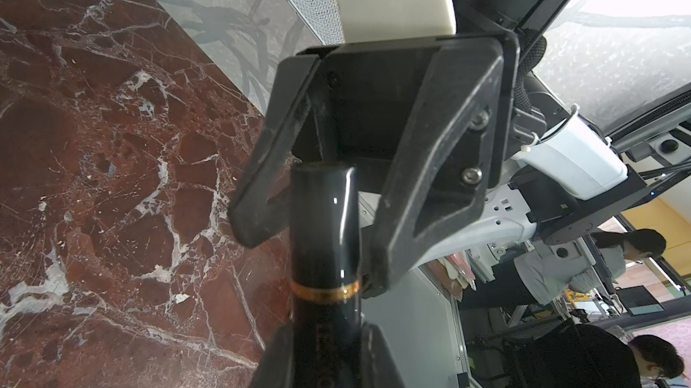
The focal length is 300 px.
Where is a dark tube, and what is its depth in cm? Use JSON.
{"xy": [324, 199], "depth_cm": 7.7}
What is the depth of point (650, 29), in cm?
53.8
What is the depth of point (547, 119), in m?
0.235
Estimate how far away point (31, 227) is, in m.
0.279
